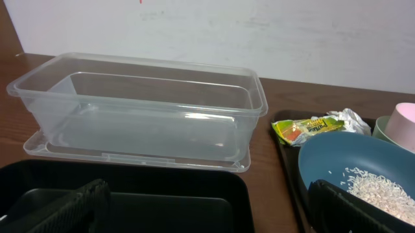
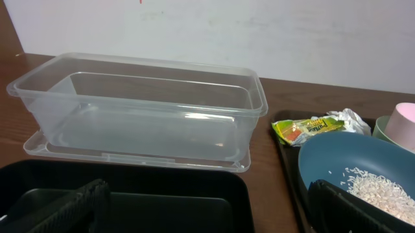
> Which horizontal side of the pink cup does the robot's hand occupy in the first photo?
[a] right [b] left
[b] left
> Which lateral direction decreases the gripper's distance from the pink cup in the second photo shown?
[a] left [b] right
[b] right
